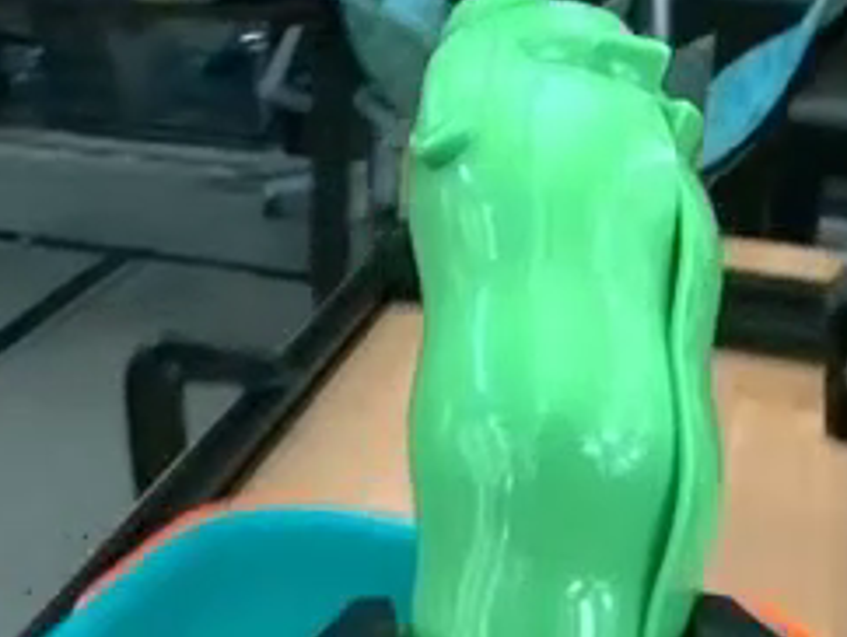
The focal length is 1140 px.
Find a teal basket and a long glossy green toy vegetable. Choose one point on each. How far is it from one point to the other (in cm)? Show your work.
Teal basket: pixel (225, 600), depth ≈ 29.0 cm
Long glossy green toy vegetable: pixel (558, 211), depth ≈ 9.5 cm
Difference in the image plane ≈ 8.6 cm
Depth difference = 29.0 - 9.5 = 19.5 cm
Straight-line distance = sqrt(difference in the image plane^2 + depth difference^2) = sqrt(8.6^2 + 19.5^2) = 21.3 cm
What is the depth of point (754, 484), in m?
0.493
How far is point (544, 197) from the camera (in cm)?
9.5
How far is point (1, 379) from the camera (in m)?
2.286
